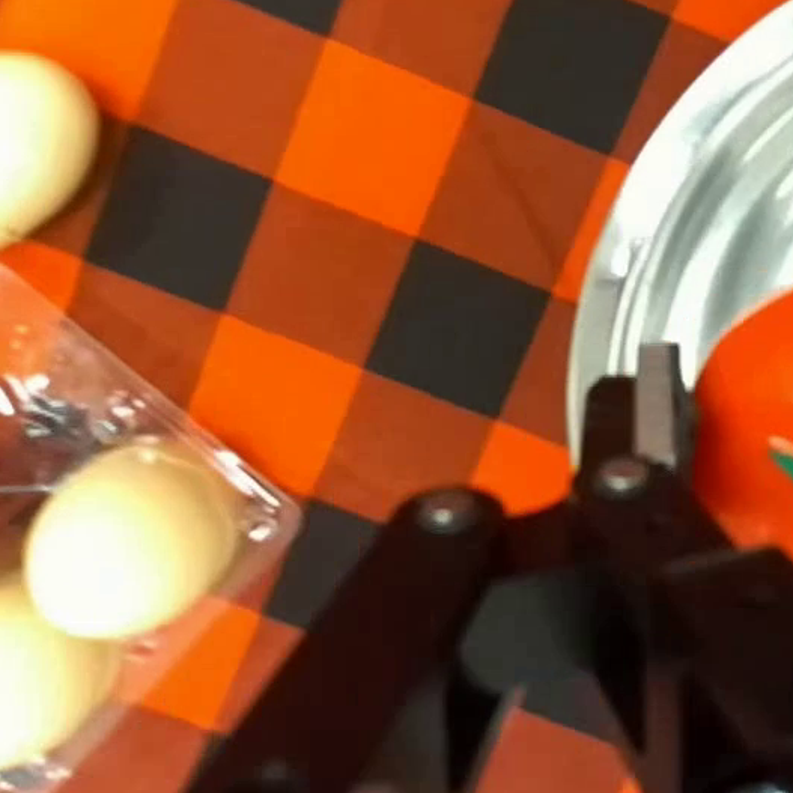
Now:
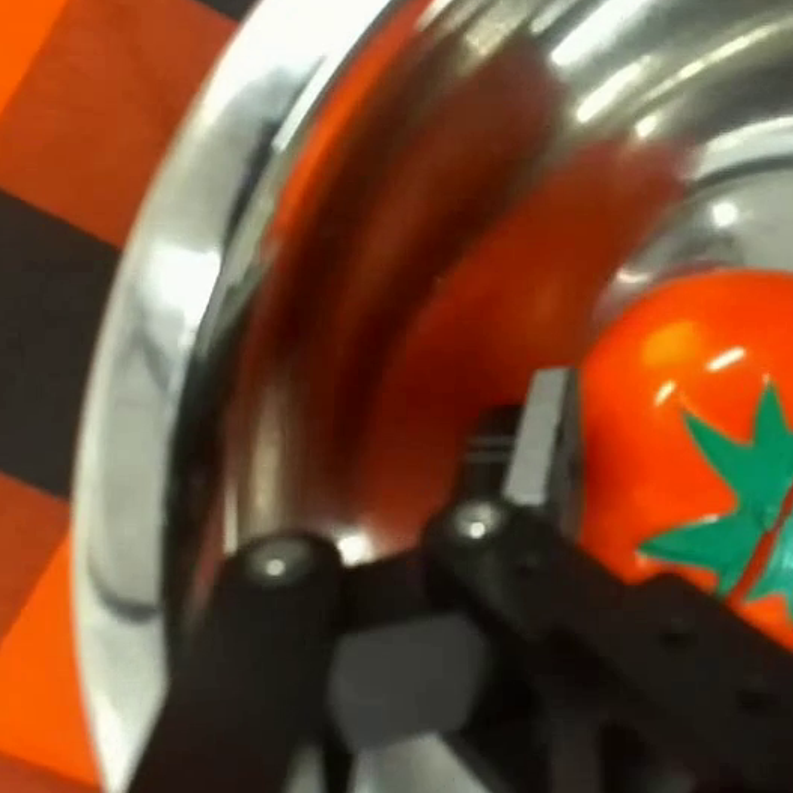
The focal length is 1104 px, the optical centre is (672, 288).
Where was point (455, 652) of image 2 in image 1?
on the gripper
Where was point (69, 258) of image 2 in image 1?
[476, 280]
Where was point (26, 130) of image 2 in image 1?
[445, 210]
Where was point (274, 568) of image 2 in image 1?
on the gripper
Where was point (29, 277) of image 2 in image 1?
[455, 294]
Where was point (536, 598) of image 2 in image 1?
on the gripper
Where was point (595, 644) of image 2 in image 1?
on the gripper
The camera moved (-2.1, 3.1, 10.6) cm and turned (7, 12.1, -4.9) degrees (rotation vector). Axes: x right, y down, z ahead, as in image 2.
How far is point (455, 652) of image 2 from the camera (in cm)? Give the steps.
In image 1: it moves with the camera, so can't triangulate
Depth: about 11.4 cm
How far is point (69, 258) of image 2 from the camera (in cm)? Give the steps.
In image 1: (476, 280)
Lens distortion: small
With the camera's turn undone = (476, 280) rotated by (-7, -12.1, 4.9) degrees = (216, 391)
Parallax in x = 216 - 69 = 147 px
Pixels from centre = 216 - 672 = -456 px
Depth = (focal length * move right - pixels from centre * move ahead) / parallax = (1104 * (-2.1) - (-456) * 10.6) / 147 = (-2318.4 - (-4833.6)) / 147 = 2515.2 / 147 = 17.1 cm
